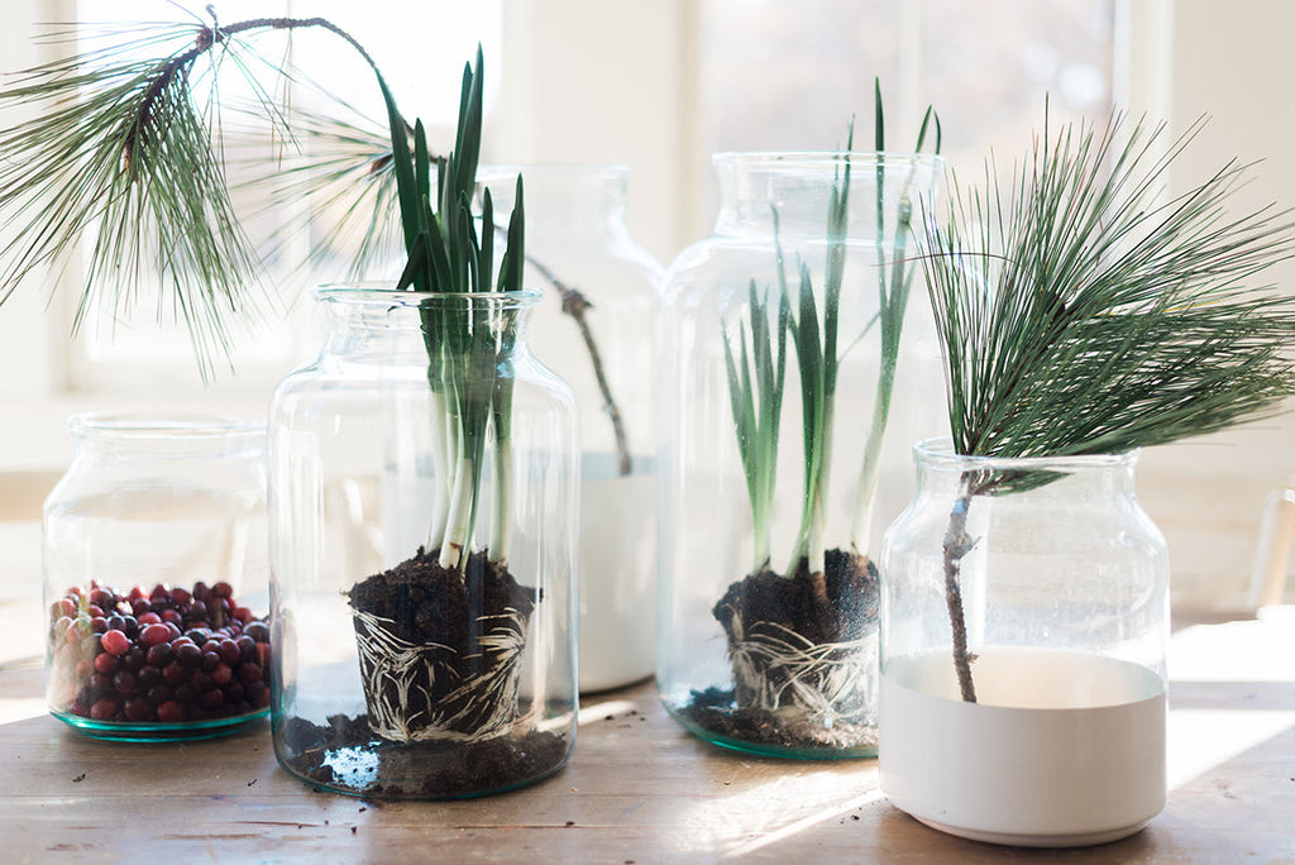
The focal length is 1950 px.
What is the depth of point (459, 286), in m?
1.00
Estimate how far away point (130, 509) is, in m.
1.11
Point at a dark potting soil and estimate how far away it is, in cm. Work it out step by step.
Position in the image: (415, 761)
Edge pixels: (280, 756), (559, 766)
Size in pixels = √((559 - 280)² + (766 - 756)²) = 279 px
Actual size ≈ 14.3 cm
Distance = focal length · actual size / size in pixels = 1950 · 14.3 / 279 = 99.9 cm
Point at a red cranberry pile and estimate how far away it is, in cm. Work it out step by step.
Position in the image: (156, 655)
Edge pixels: (49, 650), (267, 658)
Size in pixels = √((267 - 49)² + (658 - 650)²) = 218 px
Actual size ≈ 12.0 cm
Distance = focal length · actual size / size in pixels = 1950 · 12.0 / 218 = 107.3 cm
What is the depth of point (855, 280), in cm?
105.5
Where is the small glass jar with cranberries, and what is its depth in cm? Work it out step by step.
Position in the image: (157, 578)
Edge pixels: (152, 741), (165, 420)
Size in pixels = √((165 - 152)² + (741 - 420)²) = 321 px
Actual size ≈ 18.2 cm
Distance = focal length · actual size / size in pixels = 1950 · 18.2 / 321 = 110.6 cm
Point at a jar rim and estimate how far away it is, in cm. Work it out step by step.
Position in the image: (988, 463)
Edge pixels: (913, 454), (1133, 463)
Size in pixels = √((1133 - 913)² + (463 - 454)²) = 220 px
Actual size ≈ 10.6 cm
Distance = focal length · actual size / size in pixels = 1950 · 10.6 / 220 = 94.0 cm
